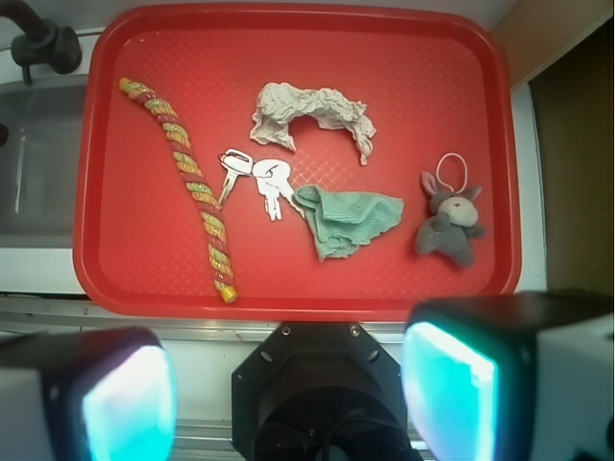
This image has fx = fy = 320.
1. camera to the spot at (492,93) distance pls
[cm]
30.3 cm
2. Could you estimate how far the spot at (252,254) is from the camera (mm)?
286 mm
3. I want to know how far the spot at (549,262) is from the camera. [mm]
298 mm
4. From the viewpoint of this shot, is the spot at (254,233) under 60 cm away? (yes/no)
yes
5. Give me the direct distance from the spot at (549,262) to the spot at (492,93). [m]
0.178 m
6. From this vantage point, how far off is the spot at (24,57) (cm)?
26.7 cm
